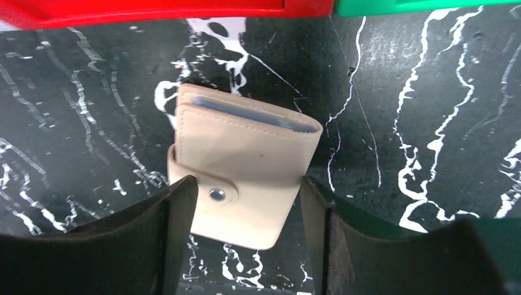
[request] distance gripper fingertips→the card holder seen at (246,154)?
[reply] around 1.8 centimeters
